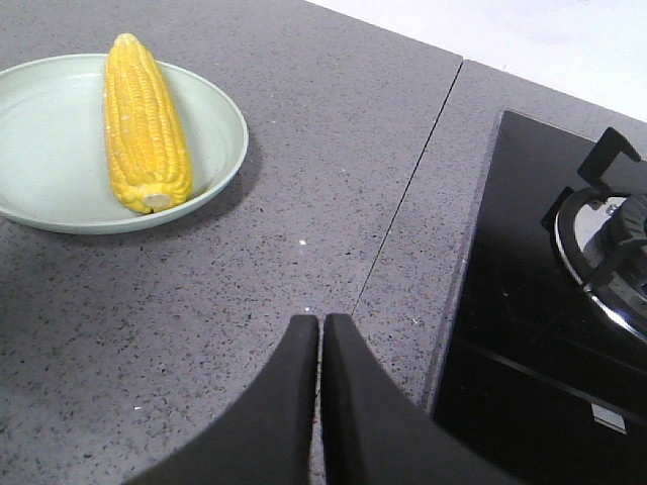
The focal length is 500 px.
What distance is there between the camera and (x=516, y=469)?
25.7 cm

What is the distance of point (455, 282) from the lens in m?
0.353

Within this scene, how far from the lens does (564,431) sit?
27.7 cm

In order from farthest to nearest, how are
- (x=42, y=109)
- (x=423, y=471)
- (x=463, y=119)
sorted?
(x=463, y=119) → (x=42, y=109) → (x=423, y=471)

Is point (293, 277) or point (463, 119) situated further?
point (463, 119)

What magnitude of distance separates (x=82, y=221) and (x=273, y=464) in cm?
29.9

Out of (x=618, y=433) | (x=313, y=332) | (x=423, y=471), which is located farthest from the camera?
(x=618, y=433)

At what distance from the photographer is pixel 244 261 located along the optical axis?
33.1 centimetres

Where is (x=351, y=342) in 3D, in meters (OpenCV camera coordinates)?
(0.005, 0.023, 0.101)

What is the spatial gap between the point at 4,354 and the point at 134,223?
9.4 cm

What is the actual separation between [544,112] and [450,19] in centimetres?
16.0

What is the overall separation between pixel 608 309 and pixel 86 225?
34.1cm

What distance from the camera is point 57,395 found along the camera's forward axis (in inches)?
9.83

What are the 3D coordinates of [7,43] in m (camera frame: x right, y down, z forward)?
(-0.290, -0.166, 0.457)

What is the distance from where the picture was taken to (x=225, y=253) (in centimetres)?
33.3

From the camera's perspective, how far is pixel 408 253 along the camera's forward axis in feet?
1.197

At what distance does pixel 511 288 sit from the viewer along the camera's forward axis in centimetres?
34.8

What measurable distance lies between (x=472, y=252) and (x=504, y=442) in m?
0.140

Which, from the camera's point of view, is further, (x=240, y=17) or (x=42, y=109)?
(x=240, y=17)

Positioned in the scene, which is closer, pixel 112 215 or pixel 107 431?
pixel 107 431

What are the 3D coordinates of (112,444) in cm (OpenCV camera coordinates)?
(-10.1, 10.3, 23.8)

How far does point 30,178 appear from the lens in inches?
13.26

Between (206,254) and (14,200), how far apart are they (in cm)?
12.5
